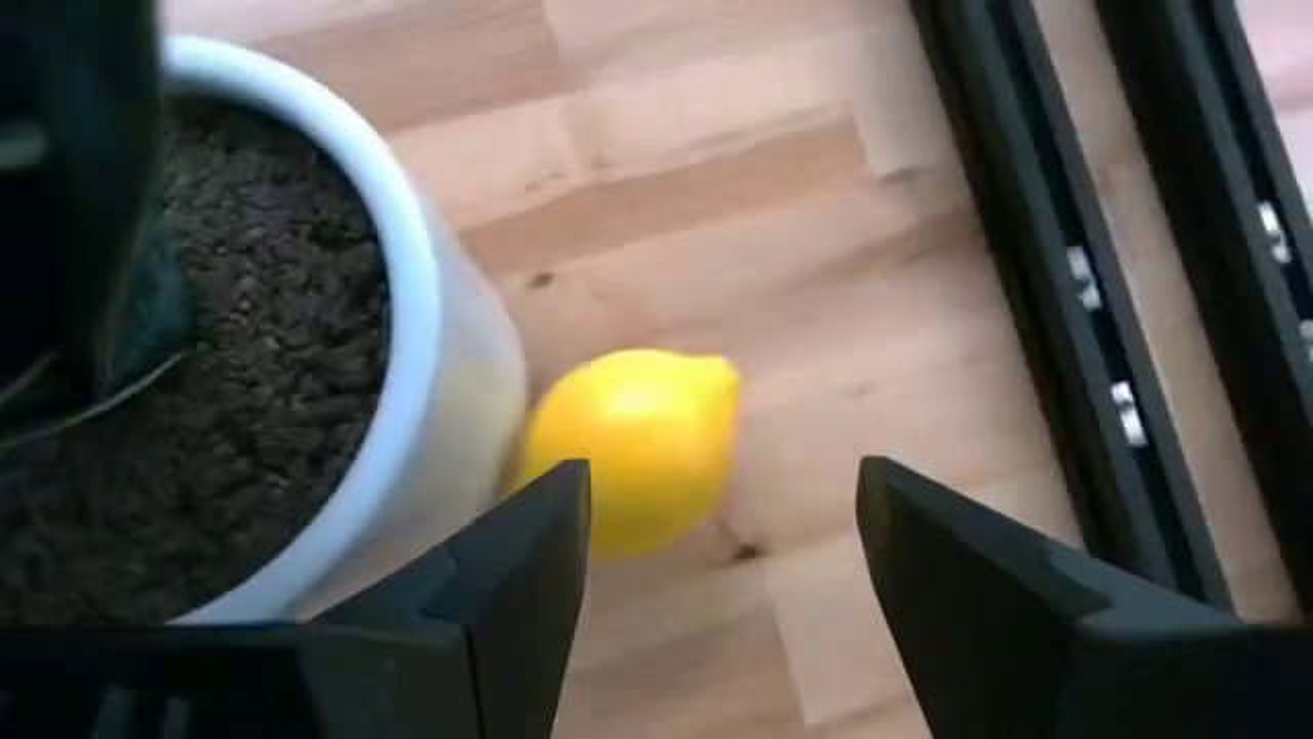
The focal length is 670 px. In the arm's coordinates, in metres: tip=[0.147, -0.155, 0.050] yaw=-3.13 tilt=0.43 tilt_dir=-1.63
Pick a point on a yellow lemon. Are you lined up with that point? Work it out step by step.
Yellow lemon: at (624, 452)
Going straight down, the gripper lands at: (701, 460)
Gap right in the image ≈ -0.019 m
Gap up in the image ≈ 0.004 m
Image right, in the arm's axes = (cos(yaw), sin(yaw)) = (cos(-3.13), sin(-3.13)) = (-1.000, -0.012)
Image up, in the arm's axes = (-sin(yaw), cos(yaw)) = (0.012, -1.000)
Move = gap right × image right + gap up × image up = -0.019 × (-1.000, -0.012) + 0.004 × (0.012, -1.000) = (0.019, -0.004) m
New position = tip + move = (0.147, -0.155) + (0.019, -0.004) = (0.166, -0.159) m
Length of the move = √(0.019² + (-0.004)²) = 0.019 m
Lined up (within 0.02 m)? 0.019 < 0.02, so yes
